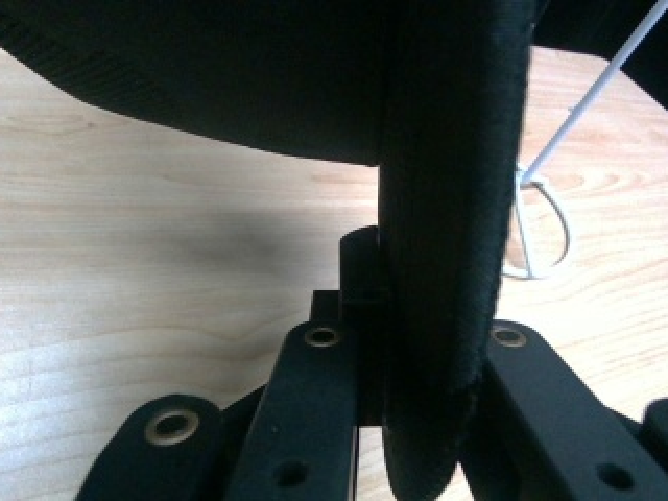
Determine whether the surface at (287,243) is positioned farther from the camera than the surface at (124,368). Yes or no?

yes

Determine whether the surface at (28,261) is positioned farther from the camera than the surface at (40,474). Yes or no?

yes

Determine whether the surface at (55,326) is positioned farther from the camera than the surface at (606,211). Yes or no?

no

Distance between the surface at (606,211) and the surface at (40,474) please
Tell me briefly.

Roughly 16.2 inches.

What distance is the surface at (61,318) from the camera at? Tell me briefly.

7.7 inches from the camera.

I'm wondering how far the surface at (55,326) is from the surface at (287,243). Tell me briefly.

~4.6 inches

What's the distance between the surface at (28,261) and the surface at (124,368)? Tell me briefly.

Around 2.8 inches, point to point.

